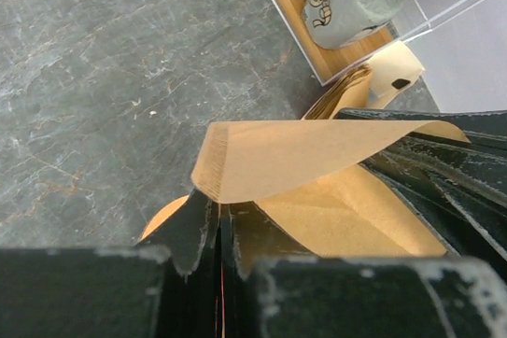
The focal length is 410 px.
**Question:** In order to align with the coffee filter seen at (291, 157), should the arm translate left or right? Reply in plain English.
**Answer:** right

